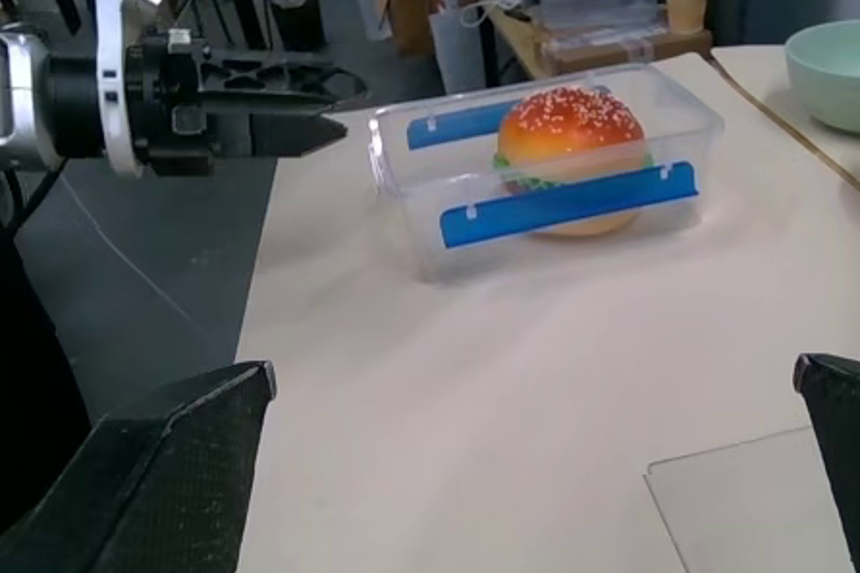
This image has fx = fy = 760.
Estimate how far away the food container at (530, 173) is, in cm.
42.6
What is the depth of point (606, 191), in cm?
42.2
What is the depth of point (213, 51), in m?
0.38
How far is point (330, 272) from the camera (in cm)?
46.9
